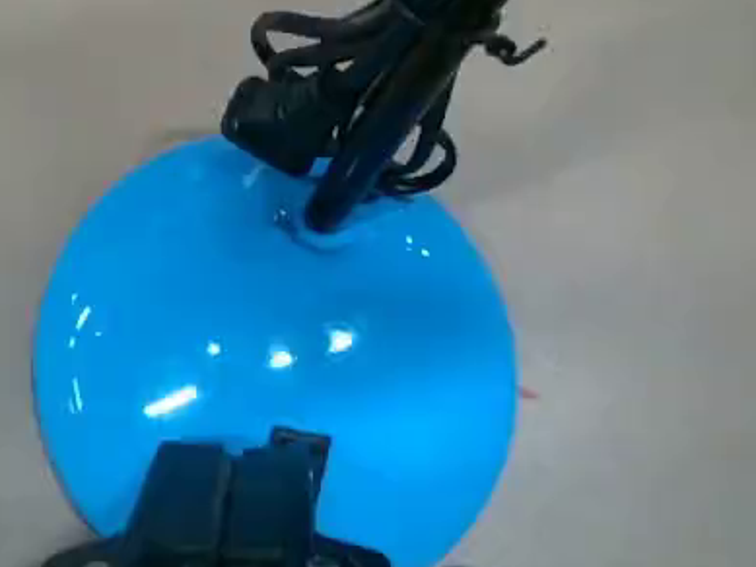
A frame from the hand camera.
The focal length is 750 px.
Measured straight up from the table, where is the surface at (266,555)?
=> 3.9 inches
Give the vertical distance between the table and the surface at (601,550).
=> 0.0 inches
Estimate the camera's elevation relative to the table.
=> 8.4 inches
